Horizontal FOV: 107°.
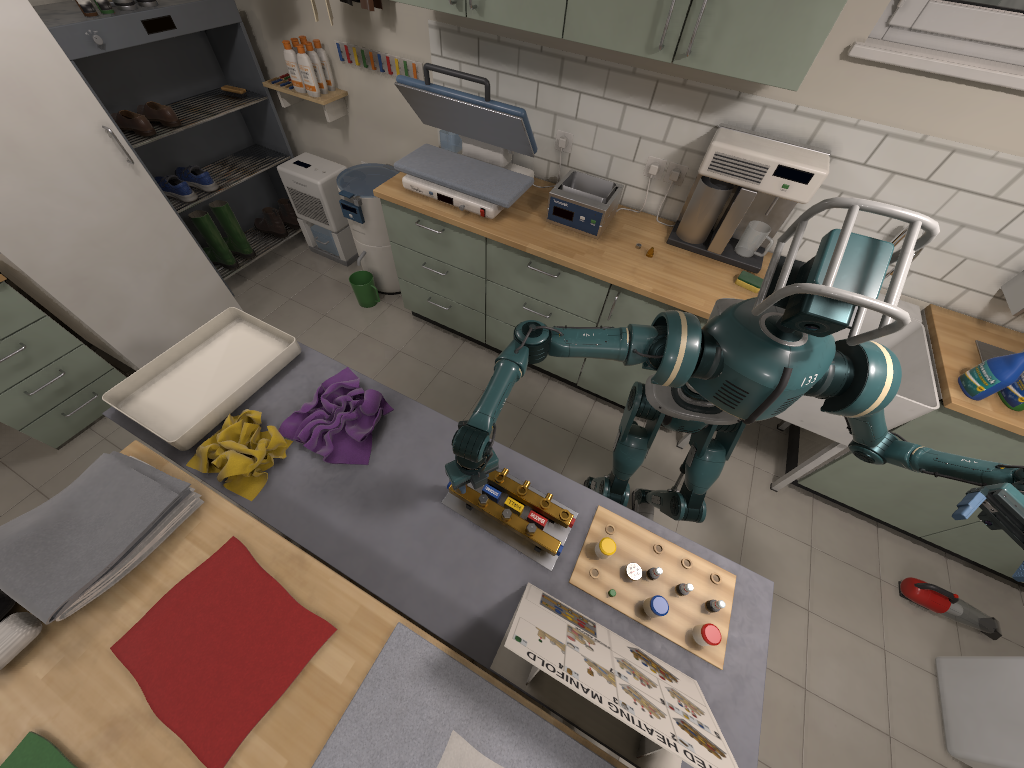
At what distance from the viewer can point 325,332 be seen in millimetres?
2429

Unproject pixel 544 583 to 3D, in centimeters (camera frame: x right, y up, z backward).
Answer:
(8.1, -49.8, -94.9)

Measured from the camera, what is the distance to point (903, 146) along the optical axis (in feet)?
4.238

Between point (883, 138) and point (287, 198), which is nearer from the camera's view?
point (883, 138)

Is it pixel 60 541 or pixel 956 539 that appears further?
pixel 956 539

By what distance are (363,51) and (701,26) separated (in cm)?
163.8

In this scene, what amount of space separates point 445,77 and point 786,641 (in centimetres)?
296.0

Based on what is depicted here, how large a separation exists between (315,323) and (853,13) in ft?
9.029

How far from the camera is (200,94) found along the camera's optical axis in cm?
220.2

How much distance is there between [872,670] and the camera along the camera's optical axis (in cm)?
155.9

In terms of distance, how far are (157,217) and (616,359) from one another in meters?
2.239

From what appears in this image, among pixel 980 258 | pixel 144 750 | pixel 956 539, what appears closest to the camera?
pixel 144 750

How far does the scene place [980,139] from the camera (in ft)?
3.953

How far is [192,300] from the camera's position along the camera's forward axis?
208.5 cm

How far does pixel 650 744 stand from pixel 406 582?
1.974ft

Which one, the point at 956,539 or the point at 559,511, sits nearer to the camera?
the point at 559,511

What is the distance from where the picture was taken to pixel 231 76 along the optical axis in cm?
226.5

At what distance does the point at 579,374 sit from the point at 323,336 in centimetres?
161.5

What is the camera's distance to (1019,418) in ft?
4.092

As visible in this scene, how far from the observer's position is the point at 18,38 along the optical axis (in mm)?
1264

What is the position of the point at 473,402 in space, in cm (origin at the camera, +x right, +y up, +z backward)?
(-22.2, -10.7, -219.1)

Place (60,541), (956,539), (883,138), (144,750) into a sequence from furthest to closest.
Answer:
(956,539)
(883,138)
(60,541)
(144,750)

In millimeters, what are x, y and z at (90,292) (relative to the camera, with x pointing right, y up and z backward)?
(-1873, 407, -1691)
